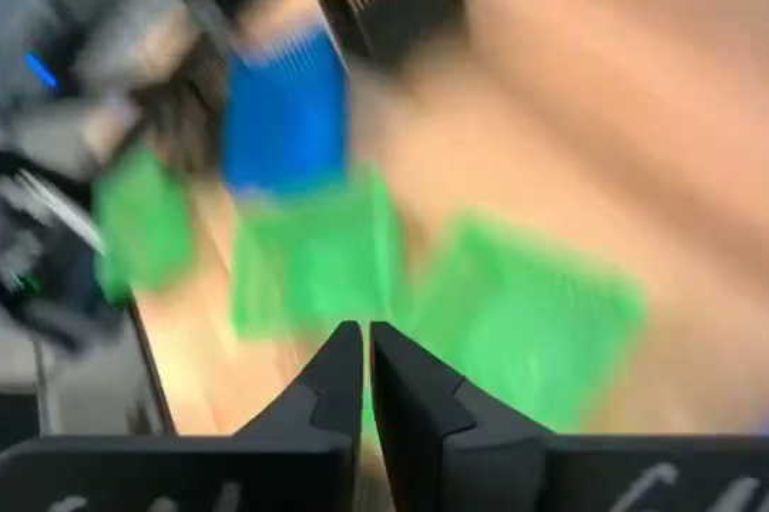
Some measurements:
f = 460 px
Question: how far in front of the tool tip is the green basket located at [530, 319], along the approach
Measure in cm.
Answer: ~17.8 centimetres

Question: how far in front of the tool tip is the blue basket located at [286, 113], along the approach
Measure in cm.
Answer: ~42.2 centimetres

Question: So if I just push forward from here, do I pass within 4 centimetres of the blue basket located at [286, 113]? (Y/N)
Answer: N

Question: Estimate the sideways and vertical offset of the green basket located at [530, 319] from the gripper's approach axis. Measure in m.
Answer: Right by 0.125 metres, down by 0.089 metres

